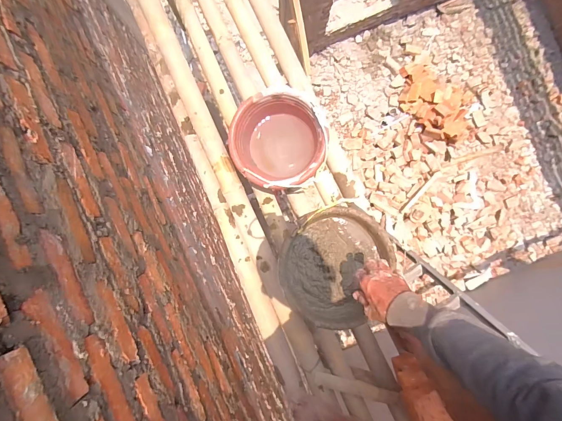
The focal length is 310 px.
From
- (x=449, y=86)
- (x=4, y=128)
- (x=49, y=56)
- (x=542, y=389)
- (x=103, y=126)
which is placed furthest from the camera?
(x=449, y=86)

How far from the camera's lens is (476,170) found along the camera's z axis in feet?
7.809

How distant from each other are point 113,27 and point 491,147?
2.579 m

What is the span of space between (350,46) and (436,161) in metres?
1.096

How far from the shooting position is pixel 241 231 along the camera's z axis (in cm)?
84.9

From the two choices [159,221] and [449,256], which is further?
[449,256]

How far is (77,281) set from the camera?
44.6cm

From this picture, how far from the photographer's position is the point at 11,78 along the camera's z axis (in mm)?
489

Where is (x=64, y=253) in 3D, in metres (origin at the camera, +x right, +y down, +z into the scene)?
(-0.316, 0.063, 0.447)

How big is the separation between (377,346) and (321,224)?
406 millimetres

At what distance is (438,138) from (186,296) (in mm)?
2257

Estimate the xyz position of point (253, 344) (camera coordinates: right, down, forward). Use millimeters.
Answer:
(-104, 502, 1145)

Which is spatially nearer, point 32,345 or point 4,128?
point 32,345

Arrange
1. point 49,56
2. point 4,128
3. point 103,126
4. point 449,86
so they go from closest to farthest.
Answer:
1. point 4,128
2. point 49,56
3. point 103,126
4. point 449,86

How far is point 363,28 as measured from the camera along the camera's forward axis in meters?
2.221

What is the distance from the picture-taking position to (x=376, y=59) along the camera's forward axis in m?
2.367

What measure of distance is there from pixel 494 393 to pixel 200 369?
0.550m

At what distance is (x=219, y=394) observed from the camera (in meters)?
0.711

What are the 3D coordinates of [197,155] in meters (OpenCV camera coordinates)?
(-0.250, -0.164, 0.915)

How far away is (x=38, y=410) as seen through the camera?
31.4 cm

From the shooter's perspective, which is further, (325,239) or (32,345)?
(325,239)

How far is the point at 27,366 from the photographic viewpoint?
32.3cm

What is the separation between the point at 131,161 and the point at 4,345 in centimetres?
56.7
